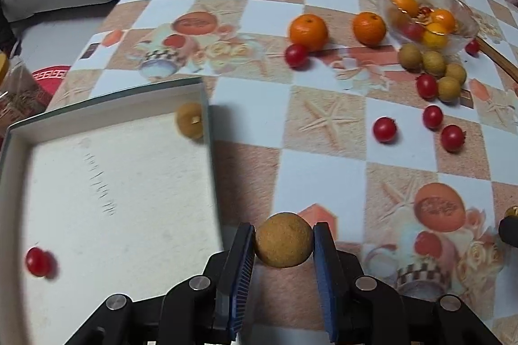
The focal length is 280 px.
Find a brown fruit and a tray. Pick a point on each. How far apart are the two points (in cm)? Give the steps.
Brown fruit: pixel (284, 238), depth ≈ 10.5 cm
Tray: pixel (101, 183), depth ≈ 18.4 cm
Offset in the image plane ≈ 14.4 cm
Depth offset = 18.4 - 10.5 = 7.9 cm
Distance = sqrt(offset in the image plane^2 + depth offset^2) = sqrt(14.4^2 + 7.9^2) = 16.4 cm
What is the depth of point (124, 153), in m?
0.20
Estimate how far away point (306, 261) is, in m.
0.18
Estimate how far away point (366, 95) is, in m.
0.24
